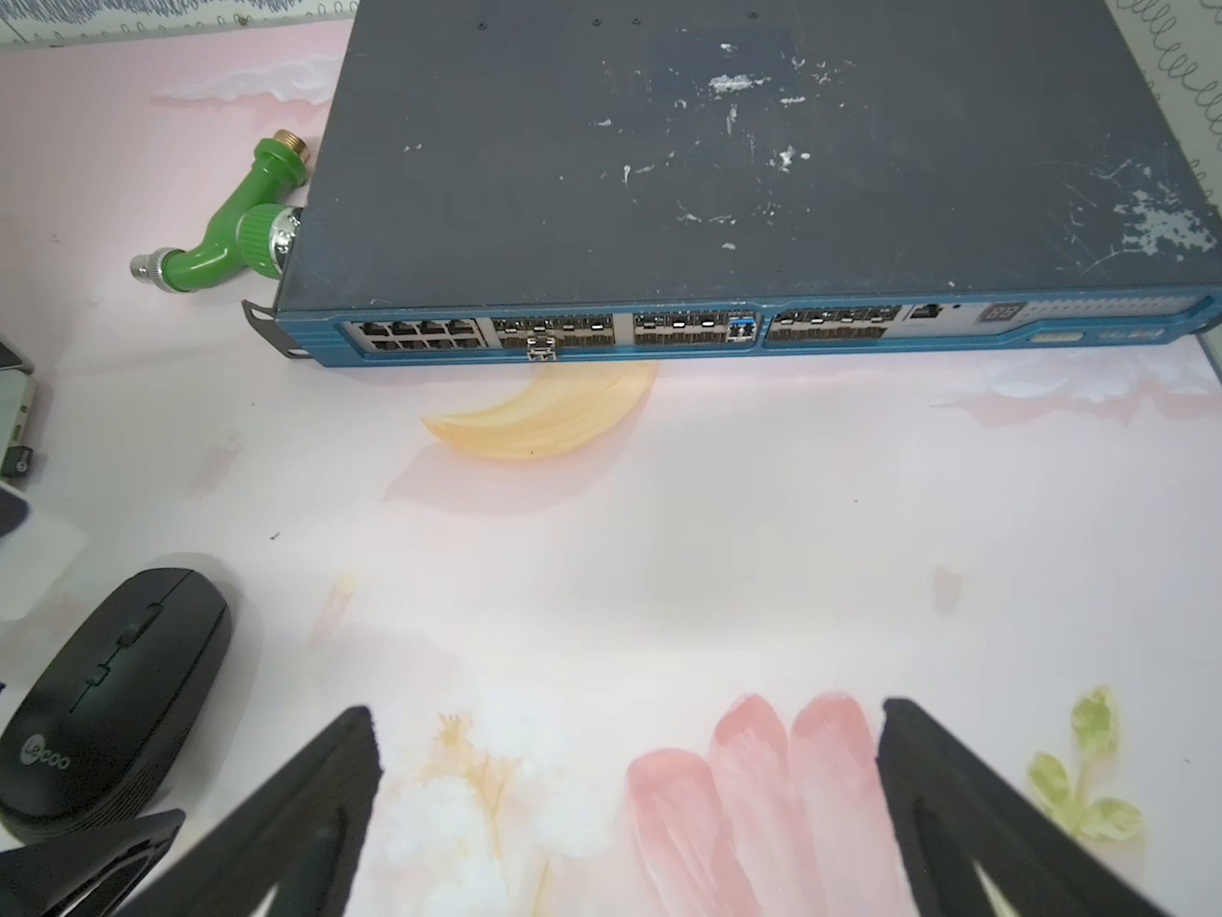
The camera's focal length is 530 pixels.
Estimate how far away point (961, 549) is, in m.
0.244
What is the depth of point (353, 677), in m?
0.233
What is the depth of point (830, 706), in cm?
22.2
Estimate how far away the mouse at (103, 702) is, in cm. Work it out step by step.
Real size ≈ 6.3 cm
Opposite edges: (47, 667), (179, 750)
Size in the image = √((179 - 47)² + (750 - 667)²) = 156 px
Depth = focal length × real size / size in the image = 530 × 6.3 / 156 = 21.4 cm
